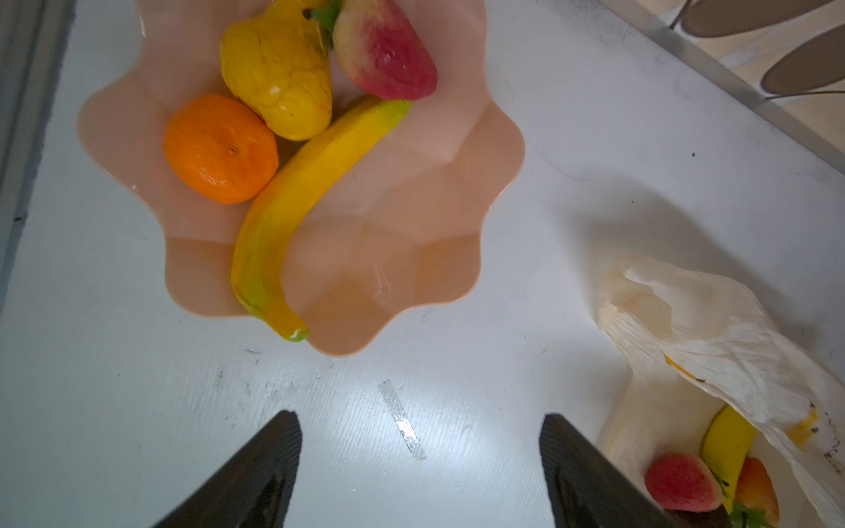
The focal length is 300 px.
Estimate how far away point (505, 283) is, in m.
0.290
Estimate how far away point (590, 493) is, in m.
0.068
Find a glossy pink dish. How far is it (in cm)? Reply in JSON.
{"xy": [385, 246], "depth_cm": 24.9}
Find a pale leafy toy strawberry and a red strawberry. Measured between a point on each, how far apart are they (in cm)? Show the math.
Pale leafy toy strawberry: at (385, 61), depth ≈ 18.5 cm
Red strawberry: at (682, 485), depth ≈ 33.0 cm
Gap in the image plane ≈ 47.3 cm
Depth gap = 33.0 - 18.5 = 14.5 cm
Straight-line distance = sqrt(gap in the image plane^2 + depth gap^2) = sqrt(47.3^2 + 14.5^2) = 49.5 cm
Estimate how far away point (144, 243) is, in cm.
22.2
